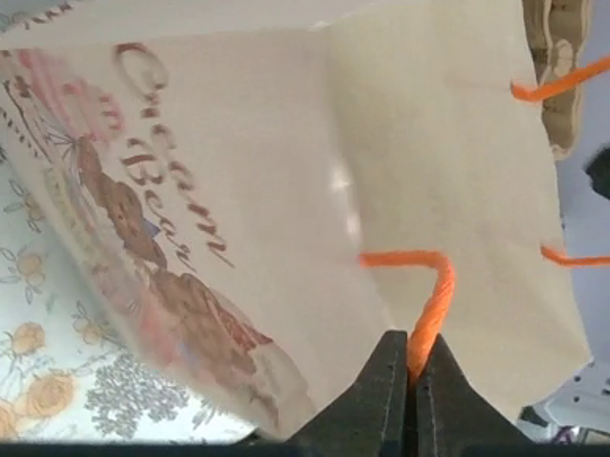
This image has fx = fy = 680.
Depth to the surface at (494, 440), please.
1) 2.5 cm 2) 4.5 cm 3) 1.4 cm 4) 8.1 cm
4)
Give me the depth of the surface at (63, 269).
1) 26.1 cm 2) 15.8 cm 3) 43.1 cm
3)
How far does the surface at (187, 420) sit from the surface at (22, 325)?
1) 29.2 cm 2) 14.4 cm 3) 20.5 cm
2)
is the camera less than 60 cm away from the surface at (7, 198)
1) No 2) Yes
2)
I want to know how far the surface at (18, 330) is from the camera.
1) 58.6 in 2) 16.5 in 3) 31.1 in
2)
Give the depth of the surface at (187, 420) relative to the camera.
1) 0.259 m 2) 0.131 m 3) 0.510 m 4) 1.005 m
3)
